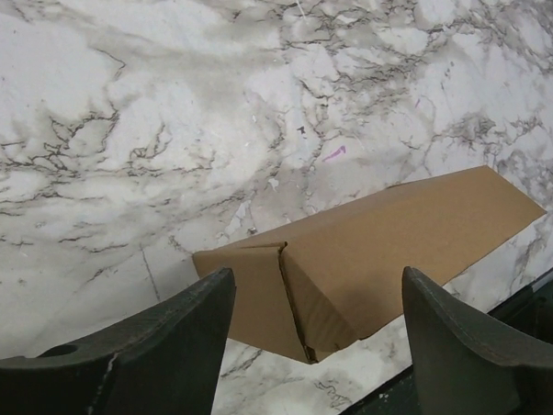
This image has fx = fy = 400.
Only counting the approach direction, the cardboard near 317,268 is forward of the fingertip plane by 0.2 in.
